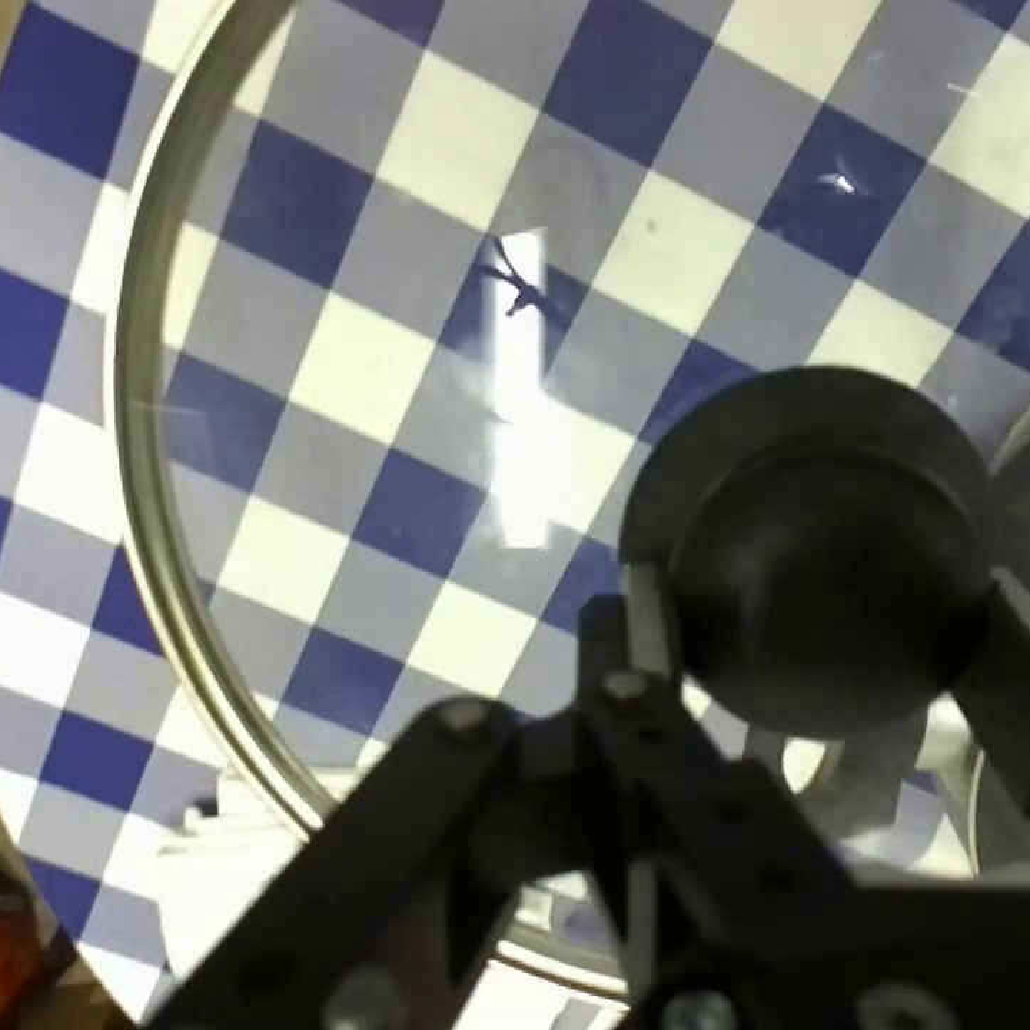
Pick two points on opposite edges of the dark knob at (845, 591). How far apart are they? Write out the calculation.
Physical size ≈ 5.6 cm
Endpoints: (735, 384), (909, 711)
Apparent size = √((909 - 735)² + (711 - 384)²) = 370 px
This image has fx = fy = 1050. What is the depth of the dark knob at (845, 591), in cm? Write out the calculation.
Depth = focal length × physical size / apparent size = 1050 × 5.6 / 370 = 15.9 cm
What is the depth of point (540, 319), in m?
0.37
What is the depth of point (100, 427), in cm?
39.2
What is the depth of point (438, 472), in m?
0.40
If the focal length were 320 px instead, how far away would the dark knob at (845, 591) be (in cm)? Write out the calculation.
Depth = focal length × physical size / apparent size = 320 × 5.6 / 370 = 4.8 cm
